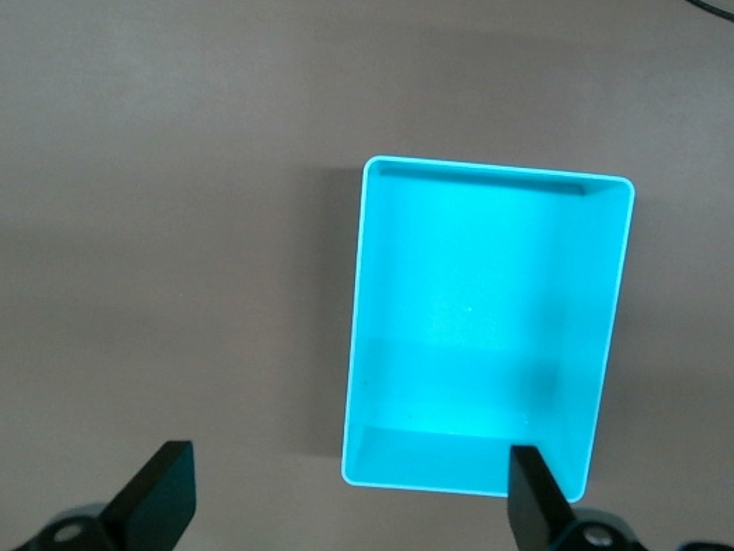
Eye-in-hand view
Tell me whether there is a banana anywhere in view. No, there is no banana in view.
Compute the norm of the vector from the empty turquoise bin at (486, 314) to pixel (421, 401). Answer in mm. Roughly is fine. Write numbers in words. one hundred twenty-seven millimetres
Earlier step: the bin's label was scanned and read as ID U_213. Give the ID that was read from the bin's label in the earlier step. U_213
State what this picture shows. An empty bright blue rectangular bin sits on a plain grey-brown surface, with two black gripper fingers at the bottom edge of the view.
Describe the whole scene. A bright blue, open rectangular container rests slightly tilted on a smooth grey-brown surface, and nothing is inside it. Two black gripper fingers reach in from the bottom, the right one overlapping the container's near edge. A bit of dark cable shows in the top right corner.
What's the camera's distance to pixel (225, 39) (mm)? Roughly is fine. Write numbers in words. five hundred forty-nine millimetres
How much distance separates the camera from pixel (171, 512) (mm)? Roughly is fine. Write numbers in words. one hundred thirty-nine millimetres
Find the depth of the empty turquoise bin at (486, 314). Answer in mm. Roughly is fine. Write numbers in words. five hundred ninety-five millimetres
